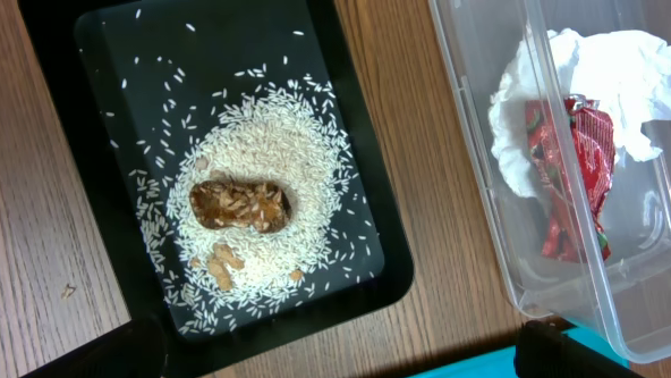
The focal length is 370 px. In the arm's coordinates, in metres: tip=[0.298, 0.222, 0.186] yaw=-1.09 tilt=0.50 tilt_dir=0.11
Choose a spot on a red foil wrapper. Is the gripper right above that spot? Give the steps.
Red foil wrapper: pixel (592, 124)
Where the gripper would land: (291, 251)
Gap right in the picture ≈ 0.208 m
Gap up in the picture ≈ 0.096 m
Picture right, in the arm's axes = (cos(yaw), sin(yaw)) = (cos(-1.09), sin(-1.09)) = (0.462, -0.887)
Picture up, in the arm's axes = (-sin(yaw), cos(yaw)) = (0.887, 0.462)
Move = gap right × picture right + gap up × picture up = 0.208 × (0.462, -0.887) + 0.096 × (0.887, 0.462) = (0.181, -0.140) m
Goal = tip + move = (0.298, 0.222) + (0.181, -0.140) = (0.479, 0.082) m
Length of the move = √(0.181² + (-0.140)²) = 0.229 m
Lined up (within 0.02 m)? 0.229 ≥ 0.02, so no
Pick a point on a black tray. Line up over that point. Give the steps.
Black tray: pixel (65, 23)
Where the gripper would land: (291, 251)
Gap right in the picture ≈ -0.156 m
Gap up in the picture ≈ 0.157 m
Picture right, in the arm's axes = (cos(yaw), sin(yaw)) = (cos(-1.09), sin(-1.09)) = (0.462, -0.887)
Picture up, in the arm's axes = (-sin(yaw), cos(yaw)) = (0.887, 0.462)
Move = gap right × picture right + gap up × picture up = -0.156 × (0.462, -0.887) + 0.157 × (0.887, 0.462) = (0.067, 0.211) m
Goal = tip + move = (0.298, 0.222) + (0.067, 0.211) = (0.365, 0.433) m
Length of the move = √(0.067² + 0.211²) = 0.221 m
Lined up to begin with (within 0.02 m)? 0.221 ≥ 0.02, so no
